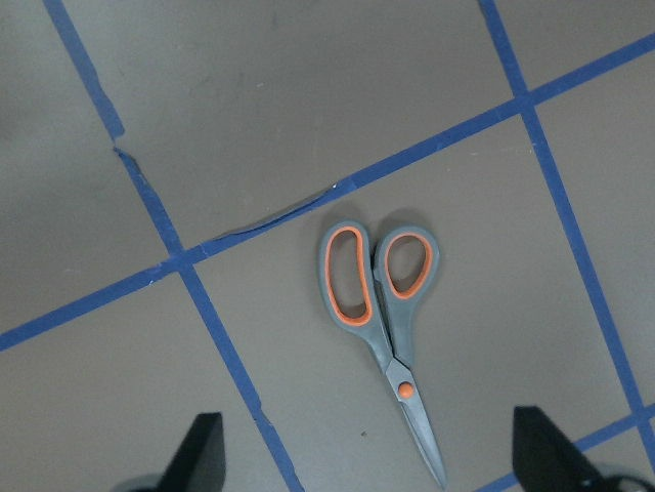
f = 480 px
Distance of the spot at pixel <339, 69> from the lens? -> I'd say 29.0cm.
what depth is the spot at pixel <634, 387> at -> The depth is 32.9cm.
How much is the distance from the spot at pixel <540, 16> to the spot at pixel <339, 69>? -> Close to 13.0cm.
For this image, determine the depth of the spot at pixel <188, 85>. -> Estimated at 28.5cm.
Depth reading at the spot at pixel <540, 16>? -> Looks like 29.5cm.
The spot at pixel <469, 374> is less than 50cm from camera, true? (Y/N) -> Y
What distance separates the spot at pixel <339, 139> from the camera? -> It's 29.5cm away.
